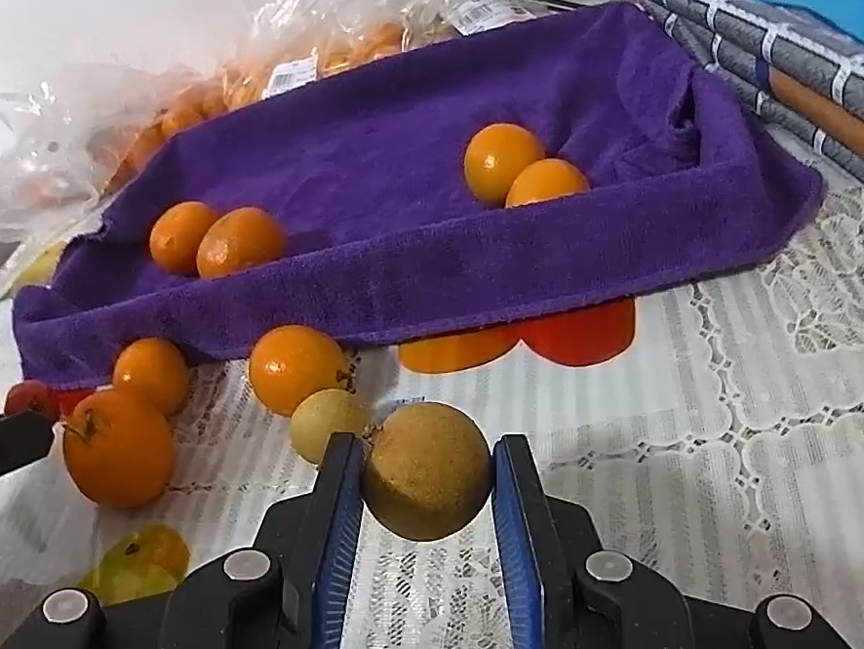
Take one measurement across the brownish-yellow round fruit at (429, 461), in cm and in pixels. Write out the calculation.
Real size ≈ 2.7 cm
Edge pixels: (421, 542), (436, 403)
Size in pixels = √((436 − 421)² + (542 − 403)²) = 140 px
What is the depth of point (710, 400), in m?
0.153
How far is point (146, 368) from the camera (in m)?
0.214
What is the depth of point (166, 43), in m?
0.533
